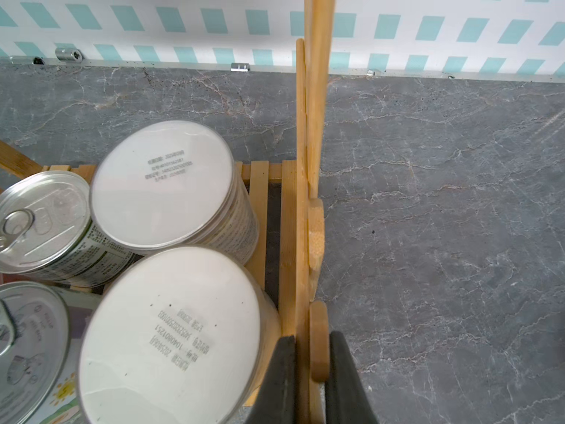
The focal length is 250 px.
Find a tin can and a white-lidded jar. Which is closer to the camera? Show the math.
Tin can: pixel (40, 239), depth ≈ 17.6 cm
White-lidded jar: pixel (168, 196), depth ≈ 15.1 cm
Depths: 15.1 < 17.6
Answer: white-lidded jar
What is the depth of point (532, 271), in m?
0.259
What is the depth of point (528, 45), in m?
0.372
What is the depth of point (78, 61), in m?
0.384
